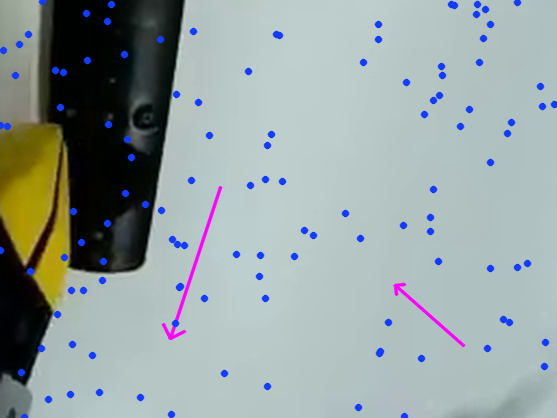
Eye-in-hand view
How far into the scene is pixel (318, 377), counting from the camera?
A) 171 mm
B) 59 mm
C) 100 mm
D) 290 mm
D

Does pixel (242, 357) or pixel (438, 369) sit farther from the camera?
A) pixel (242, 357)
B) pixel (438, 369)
B

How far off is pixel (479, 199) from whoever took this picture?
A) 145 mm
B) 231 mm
B

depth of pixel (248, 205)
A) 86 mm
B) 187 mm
B

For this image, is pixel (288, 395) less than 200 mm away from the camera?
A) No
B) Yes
A

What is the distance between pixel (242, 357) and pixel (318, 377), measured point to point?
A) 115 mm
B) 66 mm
B

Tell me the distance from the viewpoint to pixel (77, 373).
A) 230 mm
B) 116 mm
A

